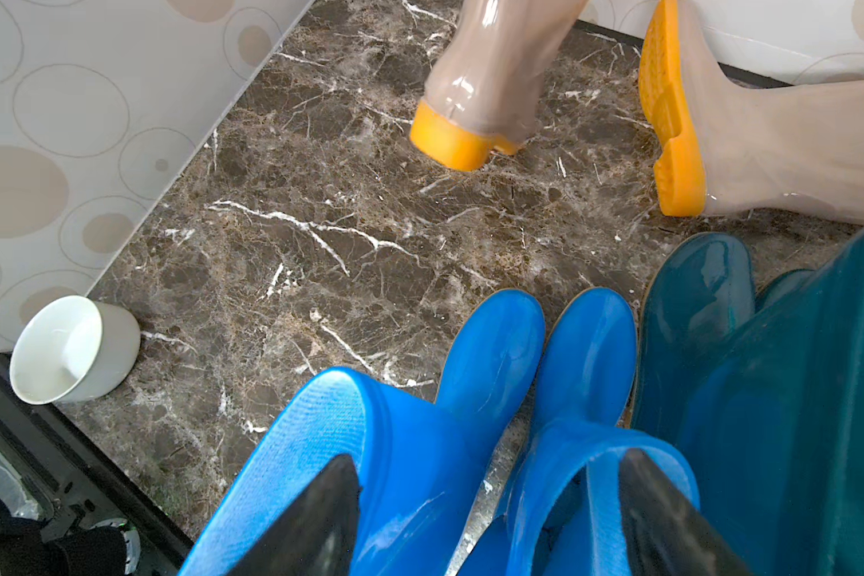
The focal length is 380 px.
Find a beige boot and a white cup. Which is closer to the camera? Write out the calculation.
Beige boot: pixel (834, 151), depth ~ 37.6 cm
White cup: pixel (74, 354), depth ~ 45.8 cm
Depths: 37.6 < 45.8
Closer: beige boot
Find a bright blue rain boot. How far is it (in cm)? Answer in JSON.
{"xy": [418, 447], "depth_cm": 17.6}
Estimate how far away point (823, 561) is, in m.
0.104
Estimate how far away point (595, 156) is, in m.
0.458
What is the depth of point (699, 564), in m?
0.060
